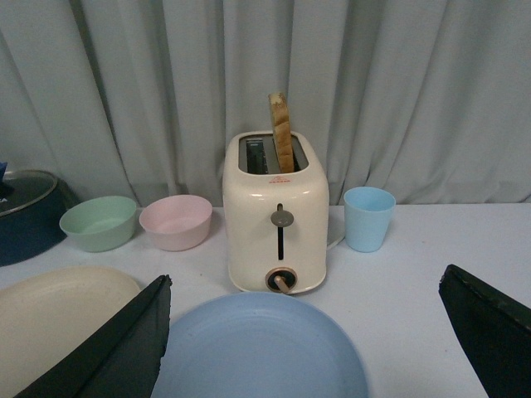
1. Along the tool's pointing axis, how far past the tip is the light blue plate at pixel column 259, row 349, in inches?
6.4 in
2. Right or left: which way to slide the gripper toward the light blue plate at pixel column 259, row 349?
left
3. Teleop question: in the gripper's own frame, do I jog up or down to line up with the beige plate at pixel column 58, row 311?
down
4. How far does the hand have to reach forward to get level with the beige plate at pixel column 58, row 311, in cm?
22.3 cm
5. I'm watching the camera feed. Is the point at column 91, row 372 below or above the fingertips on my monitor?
below
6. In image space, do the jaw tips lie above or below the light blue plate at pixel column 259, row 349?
above
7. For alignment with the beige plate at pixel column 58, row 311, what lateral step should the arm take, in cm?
28.0 cm to the left
